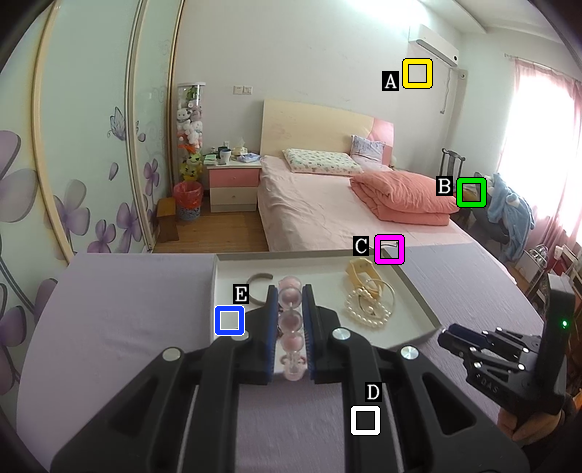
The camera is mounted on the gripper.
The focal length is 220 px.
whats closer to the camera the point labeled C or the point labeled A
the point labeled C
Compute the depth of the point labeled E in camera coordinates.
0.3 metres
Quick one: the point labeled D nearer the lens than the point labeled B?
yep
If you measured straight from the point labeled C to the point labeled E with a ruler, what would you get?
0.4 metres
